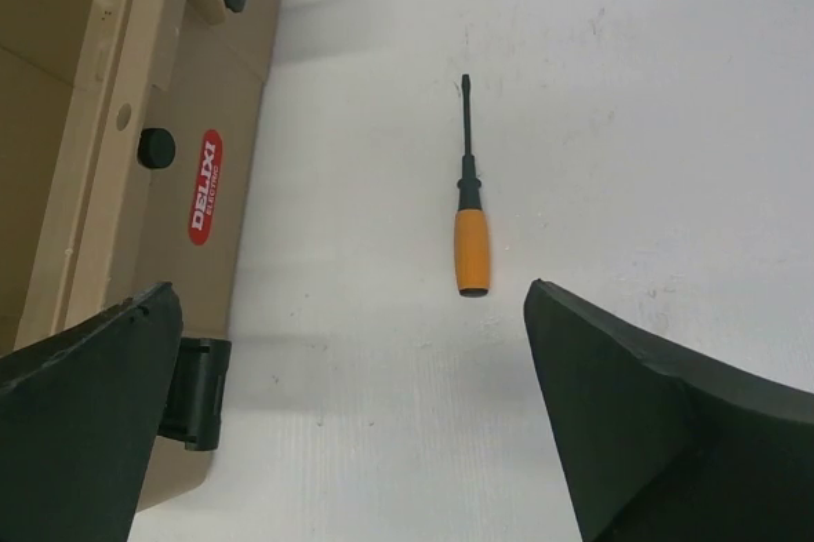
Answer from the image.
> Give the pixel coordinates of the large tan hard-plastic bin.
(x=237, y=77)
